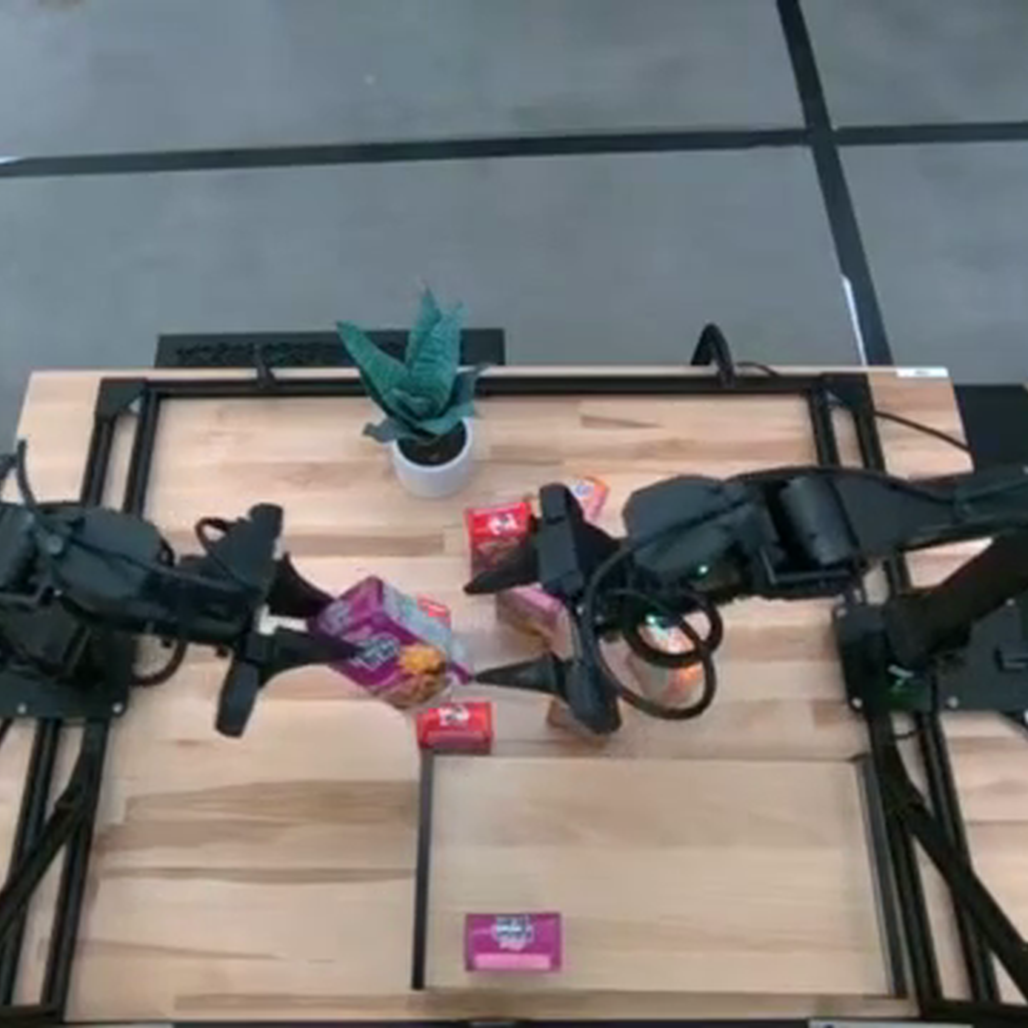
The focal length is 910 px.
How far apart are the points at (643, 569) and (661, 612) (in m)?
0.032
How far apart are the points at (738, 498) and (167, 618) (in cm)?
40.9
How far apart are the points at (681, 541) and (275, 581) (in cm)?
33.3
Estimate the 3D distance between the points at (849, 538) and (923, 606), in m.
0.363
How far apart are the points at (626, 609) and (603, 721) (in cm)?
7.7
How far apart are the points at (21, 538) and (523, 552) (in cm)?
35.9
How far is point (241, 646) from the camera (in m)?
0.679
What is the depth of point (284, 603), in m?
0.731
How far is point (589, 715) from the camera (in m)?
0.587
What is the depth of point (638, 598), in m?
0.607
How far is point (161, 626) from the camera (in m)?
0.666
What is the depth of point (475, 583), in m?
0.697
